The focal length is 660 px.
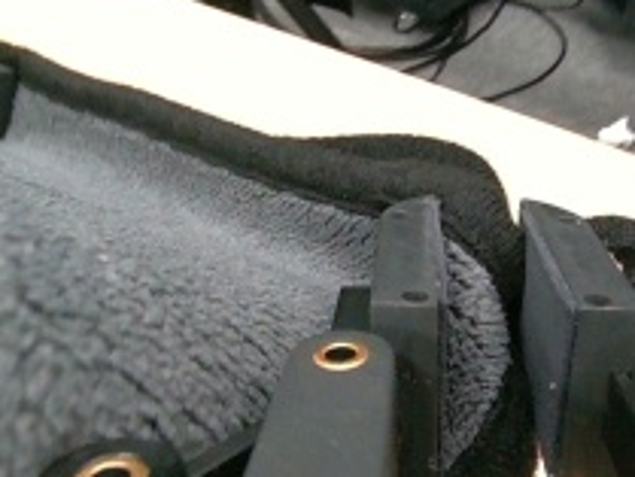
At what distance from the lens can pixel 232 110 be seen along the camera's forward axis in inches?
15.59

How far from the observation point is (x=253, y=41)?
0.448 metres

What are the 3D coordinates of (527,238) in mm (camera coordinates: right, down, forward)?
(31, 0, 94)

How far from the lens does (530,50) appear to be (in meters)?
1.520

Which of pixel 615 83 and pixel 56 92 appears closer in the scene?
pixel 56 92

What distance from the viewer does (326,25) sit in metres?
1.482

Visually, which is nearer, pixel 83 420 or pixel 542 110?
pixel 83 420

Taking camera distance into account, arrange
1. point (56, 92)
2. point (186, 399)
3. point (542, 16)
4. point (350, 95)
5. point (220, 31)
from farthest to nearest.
point (542, 16), point (220, 31), point (350, 95), point (56, 92), point (186, 399)

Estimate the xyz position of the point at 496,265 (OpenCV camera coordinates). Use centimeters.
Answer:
(2.6, 0.4, 9.4)

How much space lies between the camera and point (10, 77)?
17.8cm

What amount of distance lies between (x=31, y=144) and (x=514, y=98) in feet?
4.427

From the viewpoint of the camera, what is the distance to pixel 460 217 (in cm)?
9.9

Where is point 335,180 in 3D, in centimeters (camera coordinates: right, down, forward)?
(0.4, -1.0, 11.2)

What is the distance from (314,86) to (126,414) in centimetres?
35.1

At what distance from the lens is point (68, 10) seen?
49.9 cm

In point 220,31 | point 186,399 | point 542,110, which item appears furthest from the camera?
point 542,110

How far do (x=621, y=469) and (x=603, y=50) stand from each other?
1.634 meters

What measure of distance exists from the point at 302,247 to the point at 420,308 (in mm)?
44

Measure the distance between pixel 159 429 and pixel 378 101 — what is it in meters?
0.334

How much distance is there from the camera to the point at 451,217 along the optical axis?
0.100 metres

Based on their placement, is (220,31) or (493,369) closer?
(493,369)

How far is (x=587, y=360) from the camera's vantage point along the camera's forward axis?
7.2 cm

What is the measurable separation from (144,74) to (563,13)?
148.0 centimetres
